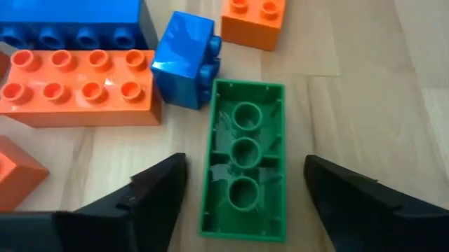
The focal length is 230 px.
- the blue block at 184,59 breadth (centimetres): 3
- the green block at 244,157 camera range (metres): 0.09
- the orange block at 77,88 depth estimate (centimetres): 9
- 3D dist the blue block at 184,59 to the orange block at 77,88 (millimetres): 47
